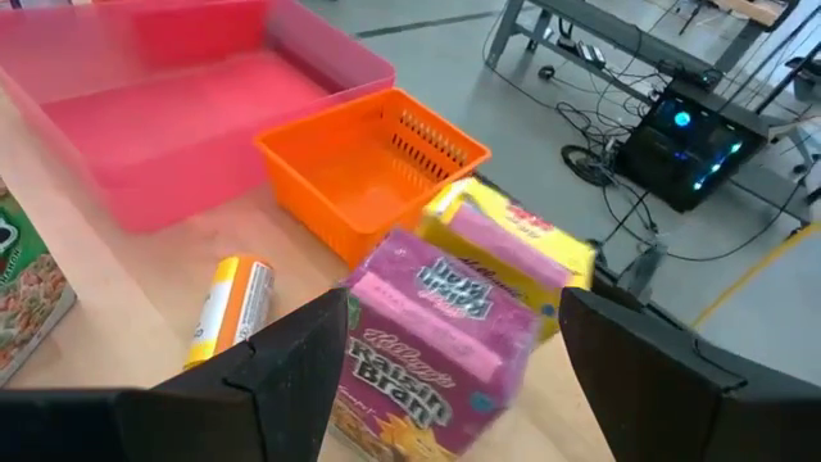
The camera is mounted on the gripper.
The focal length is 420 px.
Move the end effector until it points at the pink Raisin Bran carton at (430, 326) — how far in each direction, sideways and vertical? 4 millimetres left and 25 millimetres down, roughly.
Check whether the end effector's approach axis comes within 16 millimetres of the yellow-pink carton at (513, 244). Nope
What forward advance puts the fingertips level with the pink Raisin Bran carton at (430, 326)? About 27 millimetres, forward only.
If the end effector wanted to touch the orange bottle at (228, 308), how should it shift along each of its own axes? Looks like 108 millimetres left, 58 millimetres down and 94 millimetres forward.
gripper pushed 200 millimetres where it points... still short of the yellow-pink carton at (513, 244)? Nope
